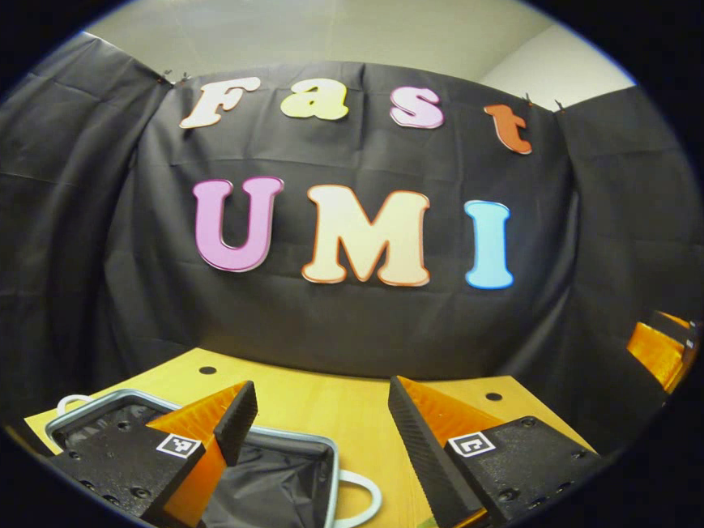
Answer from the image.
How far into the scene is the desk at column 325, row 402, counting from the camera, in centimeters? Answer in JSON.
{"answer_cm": 53.2}

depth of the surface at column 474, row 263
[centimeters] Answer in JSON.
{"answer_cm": 72.0}

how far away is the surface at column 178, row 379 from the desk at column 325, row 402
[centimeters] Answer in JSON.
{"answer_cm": 38.9}

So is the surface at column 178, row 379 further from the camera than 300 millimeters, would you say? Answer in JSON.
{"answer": true}

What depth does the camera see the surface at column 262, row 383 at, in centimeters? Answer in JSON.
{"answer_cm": 58.0}

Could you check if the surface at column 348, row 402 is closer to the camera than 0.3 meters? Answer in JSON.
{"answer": false}

